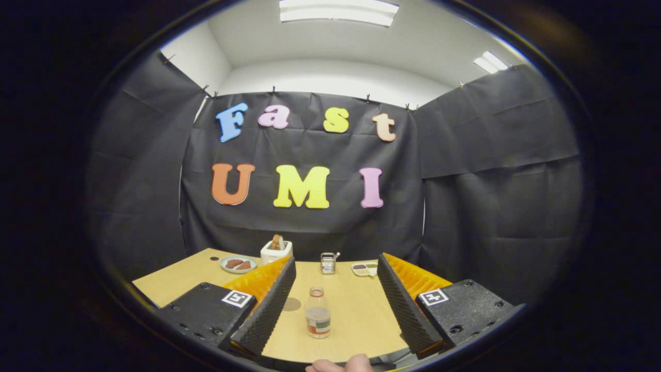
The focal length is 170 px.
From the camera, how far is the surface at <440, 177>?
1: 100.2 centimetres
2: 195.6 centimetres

1

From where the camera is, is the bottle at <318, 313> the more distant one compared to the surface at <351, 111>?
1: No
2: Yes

1

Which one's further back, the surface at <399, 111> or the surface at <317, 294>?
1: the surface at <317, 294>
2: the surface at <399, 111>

2

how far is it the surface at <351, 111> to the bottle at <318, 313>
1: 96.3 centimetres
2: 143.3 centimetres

2

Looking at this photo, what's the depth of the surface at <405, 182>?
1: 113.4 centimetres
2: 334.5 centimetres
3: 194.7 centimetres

1

